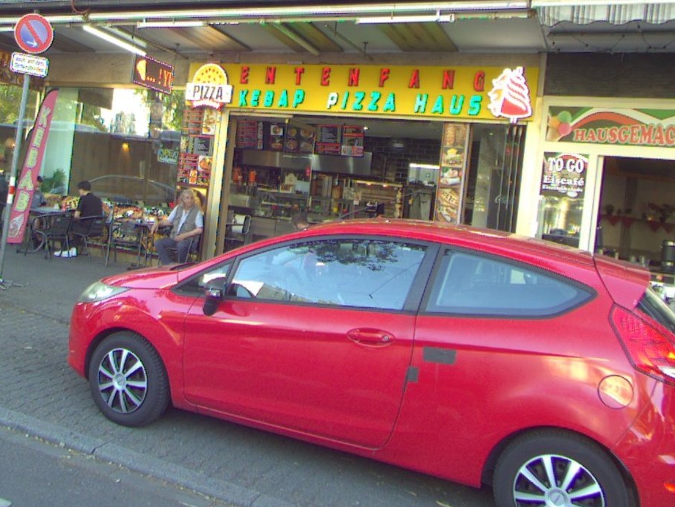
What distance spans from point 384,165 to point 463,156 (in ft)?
20.9

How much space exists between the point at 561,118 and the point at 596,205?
106 centimetres

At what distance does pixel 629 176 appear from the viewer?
534 inches

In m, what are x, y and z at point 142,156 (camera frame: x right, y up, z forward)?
(-3.95, 1.89, 14.21)

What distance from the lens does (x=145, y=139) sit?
11.6 meters

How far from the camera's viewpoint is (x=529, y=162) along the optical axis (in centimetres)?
938

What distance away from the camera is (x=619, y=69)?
9018 mm

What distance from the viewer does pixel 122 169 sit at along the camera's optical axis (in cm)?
1369

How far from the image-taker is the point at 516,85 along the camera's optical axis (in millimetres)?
9288

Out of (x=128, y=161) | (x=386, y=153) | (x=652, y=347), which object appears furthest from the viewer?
(x=386, y=153)

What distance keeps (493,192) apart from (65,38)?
273 inches

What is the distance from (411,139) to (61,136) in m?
7.38

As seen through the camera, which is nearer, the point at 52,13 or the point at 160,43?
the point at 52,13

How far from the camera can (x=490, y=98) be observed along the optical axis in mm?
9461

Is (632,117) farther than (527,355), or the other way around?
(632,117)

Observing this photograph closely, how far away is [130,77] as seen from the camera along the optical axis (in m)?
11.4

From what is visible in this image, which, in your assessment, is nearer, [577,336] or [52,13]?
[577,336]

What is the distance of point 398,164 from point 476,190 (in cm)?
308

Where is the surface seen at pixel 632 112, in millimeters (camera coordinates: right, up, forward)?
(3328, 1592, 9020)

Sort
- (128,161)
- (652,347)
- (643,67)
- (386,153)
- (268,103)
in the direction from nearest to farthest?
(652,347)
(643,67)
(268,103)
(128,161)
(386,153)

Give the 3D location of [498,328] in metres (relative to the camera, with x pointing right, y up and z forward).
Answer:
(0.78, -0.35, 3.87)

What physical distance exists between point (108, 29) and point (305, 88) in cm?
286

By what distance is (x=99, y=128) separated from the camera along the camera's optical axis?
12863 mm
